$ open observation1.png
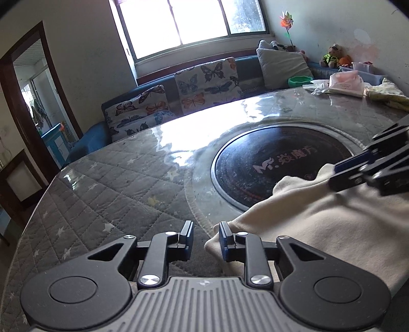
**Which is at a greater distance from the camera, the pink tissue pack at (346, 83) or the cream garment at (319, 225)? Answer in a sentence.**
The more distant is the pink tissue pack.

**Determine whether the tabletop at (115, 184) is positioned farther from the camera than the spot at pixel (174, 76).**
Nope.

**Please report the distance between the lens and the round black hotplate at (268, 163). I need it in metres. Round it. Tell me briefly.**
About 0.28 metres from the camera.

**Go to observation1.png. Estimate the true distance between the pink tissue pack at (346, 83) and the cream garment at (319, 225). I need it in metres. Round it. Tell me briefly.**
Somewhere around 0.55 metres.

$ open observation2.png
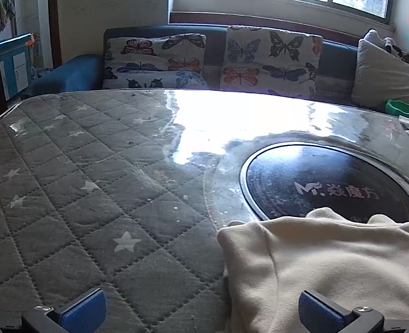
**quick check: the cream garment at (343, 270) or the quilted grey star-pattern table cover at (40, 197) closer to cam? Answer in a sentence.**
The cream garment sits closer.

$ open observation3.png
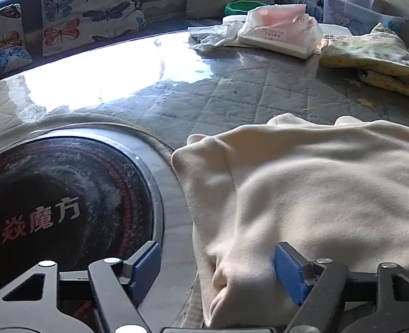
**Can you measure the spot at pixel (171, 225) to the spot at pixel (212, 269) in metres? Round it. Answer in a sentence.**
My estimate is 0.05 metres.

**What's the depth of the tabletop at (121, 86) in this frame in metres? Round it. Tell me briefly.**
Roughly 0.36 metres.

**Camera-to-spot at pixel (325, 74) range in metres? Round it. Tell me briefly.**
Roughly 0.40 metres from the viewpoint.

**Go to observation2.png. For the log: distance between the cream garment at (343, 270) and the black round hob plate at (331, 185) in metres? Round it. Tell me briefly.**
approx 0.17 metres

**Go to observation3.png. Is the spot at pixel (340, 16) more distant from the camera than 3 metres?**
Nope.

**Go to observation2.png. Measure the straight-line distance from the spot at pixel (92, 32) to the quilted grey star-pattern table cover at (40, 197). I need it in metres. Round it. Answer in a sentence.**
I'd say 1.94 metres.

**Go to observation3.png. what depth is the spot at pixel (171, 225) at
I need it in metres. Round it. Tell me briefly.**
0.21 metres or so.

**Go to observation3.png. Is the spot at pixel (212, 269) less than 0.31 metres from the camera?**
Yep.

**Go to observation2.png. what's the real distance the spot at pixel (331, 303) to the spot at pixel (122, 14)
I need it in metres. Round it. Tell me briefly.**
About 2.13 metres apart.

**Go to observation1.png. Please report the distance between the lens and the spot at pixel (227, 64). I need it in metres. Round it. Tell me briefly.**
Somewhere near 1.60 metres.

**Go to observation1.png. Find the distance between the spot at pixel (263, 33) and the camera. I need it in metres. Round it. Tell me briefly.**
2.18 metres.

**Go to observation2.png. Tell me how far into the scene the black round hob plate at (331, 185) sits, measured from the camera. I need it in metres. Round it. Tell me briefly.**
0.35 metres, roughly.

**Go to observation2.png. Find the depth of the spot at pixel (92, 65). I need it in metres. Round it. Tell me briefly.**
Somewhere near 1.62 metres.

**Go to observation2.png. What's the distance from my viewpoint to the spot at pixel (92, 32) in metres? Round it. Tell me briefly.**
Somewhere near 1.86 metres.

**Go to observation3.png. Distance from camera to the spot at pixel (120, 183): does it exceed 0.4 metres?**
Nope.

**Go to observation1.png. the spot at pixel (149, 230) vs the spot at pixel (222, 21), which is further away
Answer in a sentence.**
The spot at pixel (222, 21) lies farther out.

